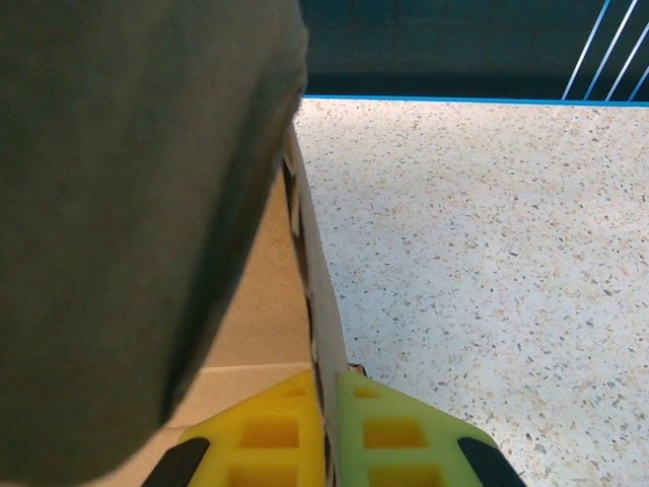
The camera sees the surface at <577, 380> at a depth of 21.5 centimeters.
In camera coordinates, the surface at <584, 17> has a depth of 30.5 centimeters.
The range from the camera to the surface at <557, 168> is 30.1 centimeters.
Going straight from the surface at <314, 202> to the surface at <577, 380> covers 20.2 centimeters.
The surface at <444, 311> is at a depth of 24.4 centimeters.
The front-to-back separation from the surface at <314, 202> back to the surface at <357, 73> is 7.1 centimeters.
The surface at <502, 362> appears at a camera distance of 22.4 centimeters.
